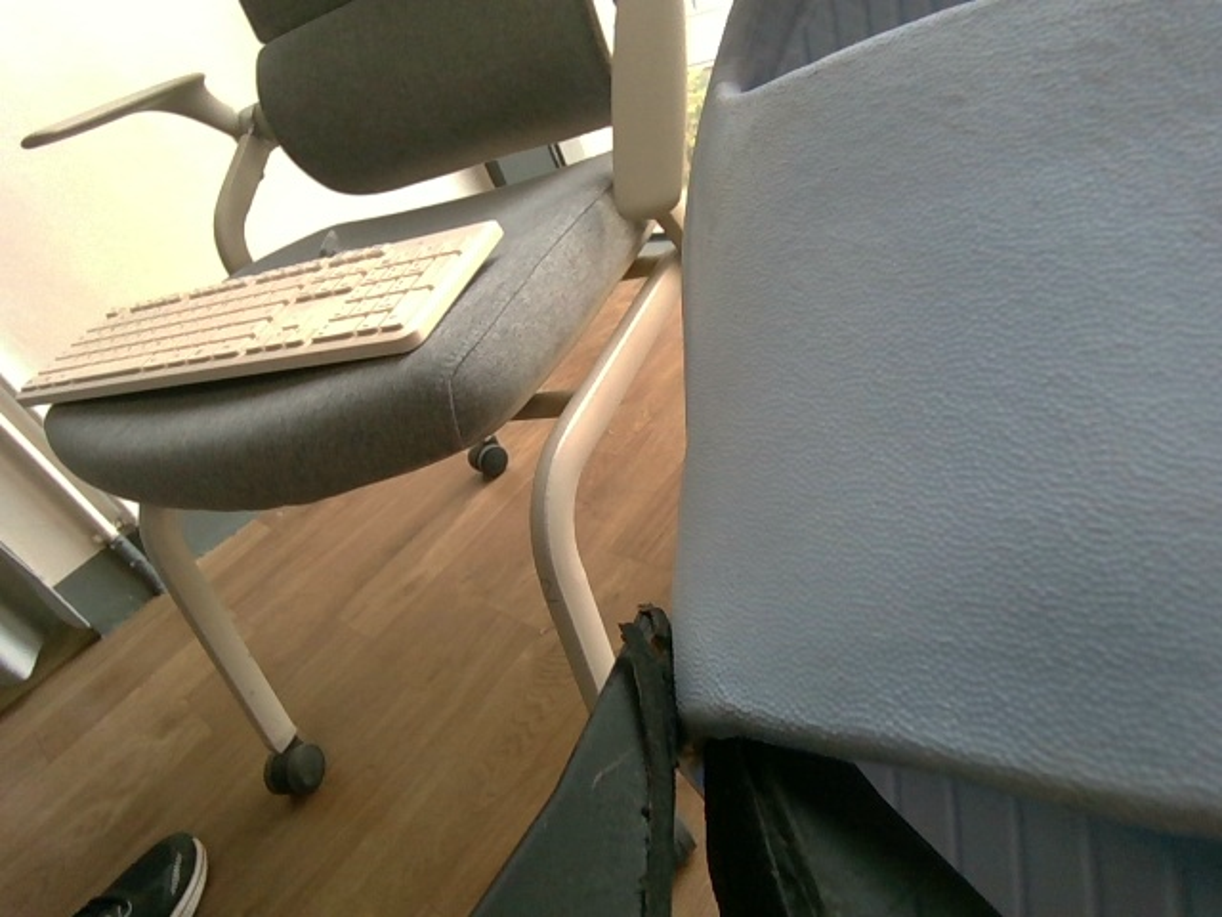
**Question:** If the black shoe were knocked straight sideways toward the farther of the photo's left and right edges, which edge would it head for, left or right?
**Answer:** right

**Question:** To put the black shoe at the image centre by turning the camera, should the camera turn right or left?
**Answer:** left

